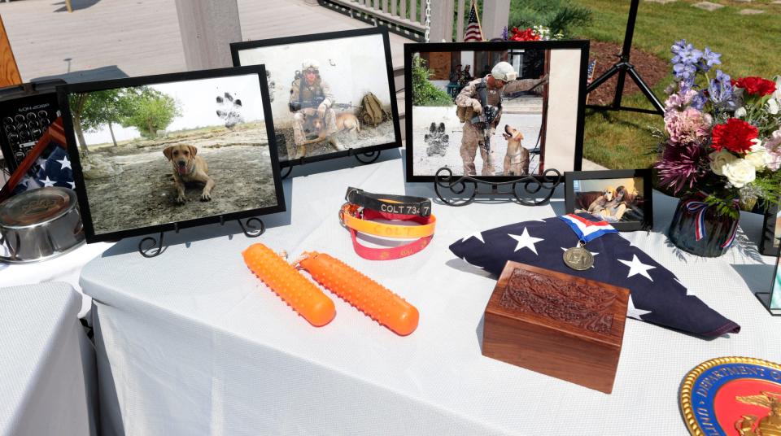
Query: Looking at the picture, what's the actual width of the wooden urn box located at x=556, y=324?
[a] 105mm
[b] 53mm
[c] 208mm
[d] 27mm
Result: [c]
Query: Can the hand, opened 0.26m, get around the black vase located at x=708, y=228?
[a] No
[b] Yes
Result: [b]
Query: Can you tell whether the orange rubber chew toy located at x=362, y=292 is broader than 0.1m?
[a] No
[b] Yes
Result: [a]
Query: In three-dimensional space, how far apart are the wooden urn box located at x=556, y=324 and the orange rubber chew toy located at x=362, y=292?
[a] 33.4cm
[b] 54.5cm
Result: [a]
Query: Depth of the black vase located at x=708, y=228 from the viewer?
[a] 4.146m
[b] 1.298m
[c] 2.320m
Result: [b]
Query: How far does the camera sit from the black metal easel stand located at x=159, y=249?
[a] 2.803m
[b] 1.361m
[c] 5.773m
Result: [b]
